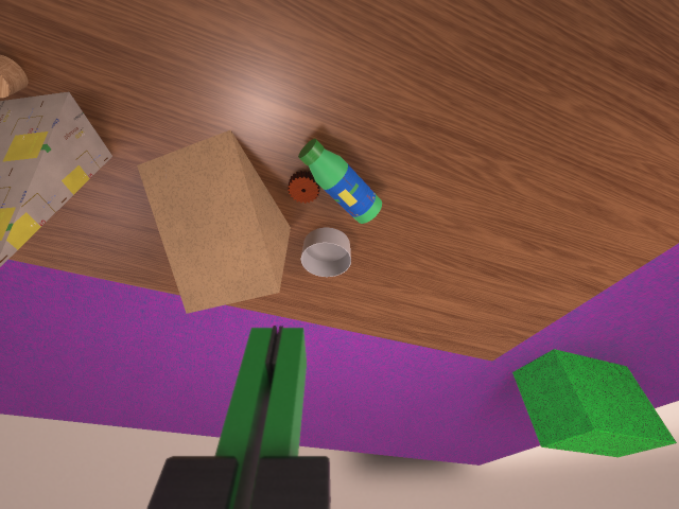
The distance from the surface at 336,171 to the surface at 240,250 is 15.9 centimetres.
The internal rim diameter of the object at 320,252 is 7.6 centimetres.
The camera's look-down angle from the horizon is 44°.
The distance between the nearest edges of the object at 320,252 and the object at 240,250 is 2.8 centimetres.
